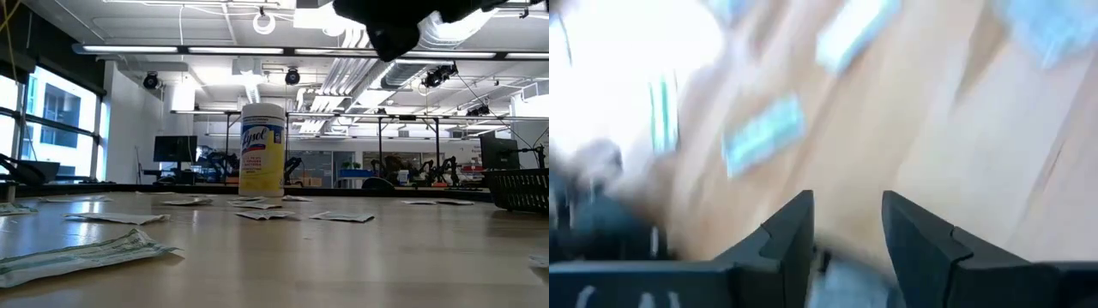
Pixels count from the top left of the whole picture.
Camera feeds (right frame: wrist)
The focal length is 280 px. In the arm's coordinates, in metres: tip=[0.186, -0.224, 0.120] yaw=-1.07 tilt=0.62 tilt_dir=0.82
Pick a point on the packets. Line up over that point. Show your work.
Packets: pixel (764, 140)
Going straight down, the gripper lands at: (872, 215)
Offset right in the image ≈ -0.100 m
Offset up in the image ≈ 0.071 m
Image right, in the arm's axes = (cos(yaw), sin(yaw)) = (cos(-1.07), sin(-1.07)) = (0.480, -0.877)
Image up, in the arm's axes = (-sin(yaw), cos(yaw)) = (0.877, 0.480)
Move = offset right × image right + offset up × image up = -0.100 × (0.480, -0.877) + 0.071 × (0.877, 0.480) = (0.014, 0.122) m
Goal = tip + move = (0.186, -0.224) + (0.014, 0.122) = (0.200, -0.102) m
Length of the move = √(0.014² + 0.122²) = 0.123 m
Already lined up (within 0.02 m)? 0.123 ≥ 0.02, so no
